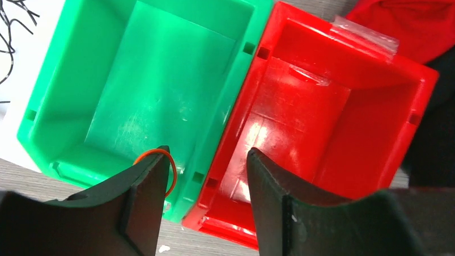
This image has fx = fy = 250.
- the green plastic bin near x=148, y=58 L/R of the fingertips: left
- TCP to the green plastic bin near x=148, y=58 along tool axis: 0.108 m
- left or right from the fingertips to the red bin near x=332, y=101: right
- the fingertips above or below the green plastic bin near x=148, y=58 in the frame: below
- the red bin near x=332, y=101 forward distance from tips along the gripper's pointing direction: 0.085 m
